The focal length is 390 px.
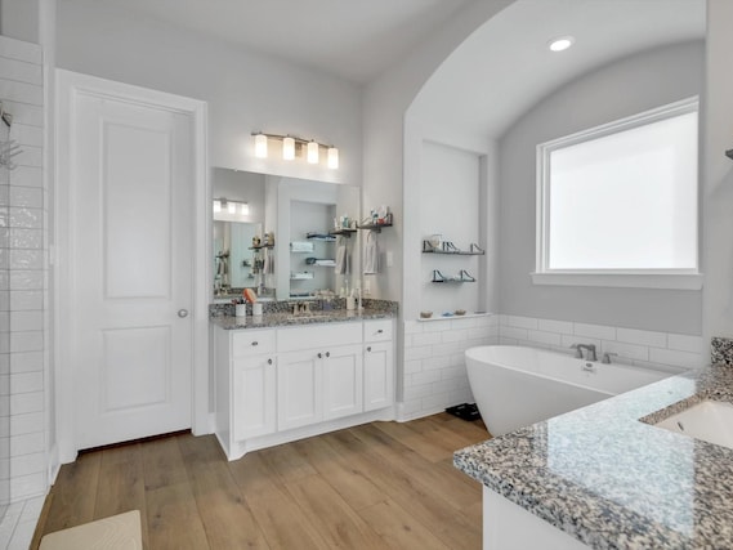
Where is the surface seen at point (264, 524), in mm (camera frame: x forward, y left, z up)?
(1894, 493, -1213)

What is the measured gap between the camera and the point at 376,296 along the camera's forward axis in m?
3.47

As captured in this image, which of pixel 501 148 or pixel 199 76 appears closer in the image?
pixel 199 76

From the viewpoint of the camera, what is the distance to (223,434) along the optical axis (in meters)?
2.69

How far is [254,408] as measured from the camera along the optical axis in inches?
101

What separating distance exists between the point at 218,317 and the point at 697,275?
10.6 ft

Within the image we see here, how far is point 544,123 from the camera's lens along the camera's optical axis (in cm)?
328

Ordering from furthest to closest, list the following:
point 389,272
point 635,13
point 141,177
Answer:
point 389,272
point 141,177
point 635,13

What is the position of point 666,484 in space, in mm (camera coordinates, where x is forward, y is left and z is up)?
(651, -508, -355)

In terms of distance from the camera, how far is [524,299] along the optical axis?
137 inches

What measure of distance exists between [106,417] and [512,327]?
10.8ft

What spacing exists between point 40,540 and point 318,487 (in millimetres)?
1278

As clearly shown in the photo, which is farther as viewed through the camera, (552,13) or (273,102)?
(273,102)

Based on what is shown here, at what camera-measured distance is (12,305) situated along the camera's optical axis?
81.0 inches

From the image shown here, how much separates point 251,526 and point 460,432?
5.44ft

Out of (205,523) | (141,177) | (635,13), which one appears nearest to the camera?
(205,523)

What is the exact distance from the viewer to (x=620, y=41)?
101 inches

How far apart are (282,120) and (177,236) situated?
1285mm

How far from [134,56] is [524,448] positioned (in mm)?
3294

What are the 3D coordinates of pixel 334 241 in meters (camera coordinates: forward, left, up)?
(3.51, 0.29, 0.30)

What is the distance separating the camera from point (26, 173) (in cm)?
211

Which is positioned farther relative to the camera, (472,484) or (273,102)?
(273,102)

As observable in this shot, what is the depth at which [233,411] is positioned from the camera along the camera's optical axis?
2509 mm
